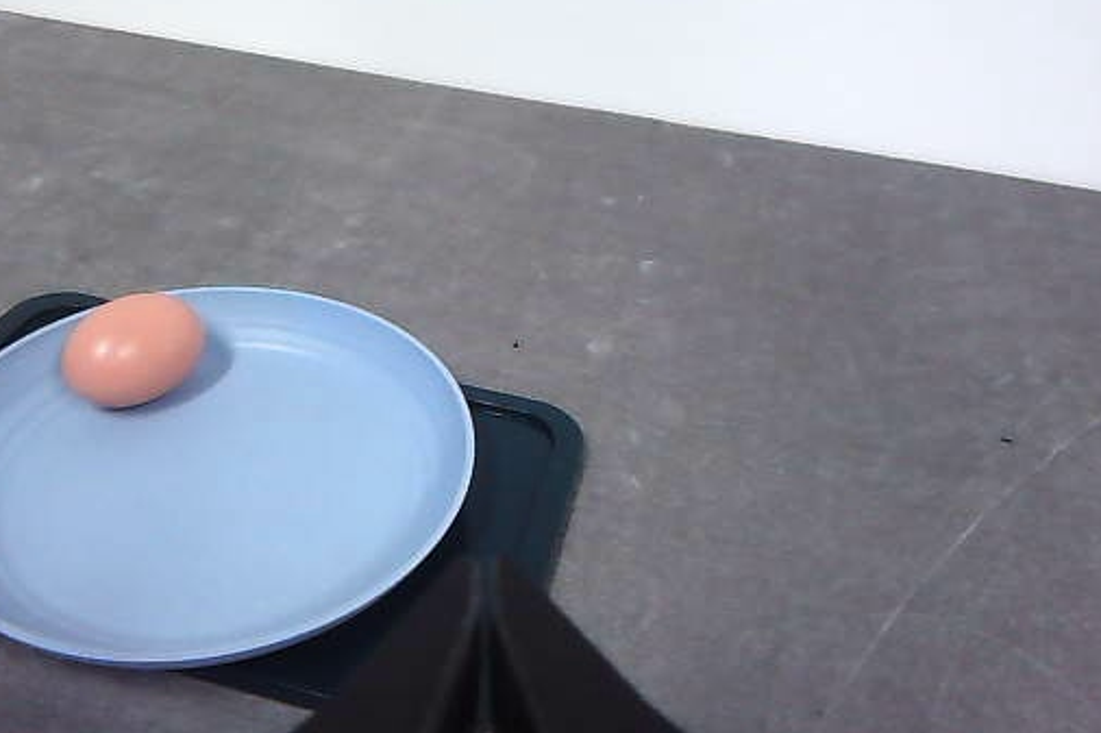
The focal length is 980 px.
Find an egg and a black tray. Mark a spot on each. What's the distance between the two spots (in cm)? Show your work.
Egg: pixel (140, 342), depth ~ 38.6 cm
Black tray: pixel (512, 516), depth ~ 38.2 cm
Gap in the image plane ~ 16.1 cm
Depth gap = 38.6 - 38.2 = 0.4 cm
Total distance = sqrt(gap in the image plane**2 + depth gap**2) = sqrt(16.1**2 + 0.4**2) = 16.1 cm
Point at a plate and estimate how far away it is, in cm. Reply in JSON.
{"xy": [212, 525], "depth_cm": 36.2}
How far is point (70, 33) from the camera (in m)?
0.740
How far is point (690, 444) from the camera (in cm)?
42.9
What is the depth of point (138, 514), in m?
0.363
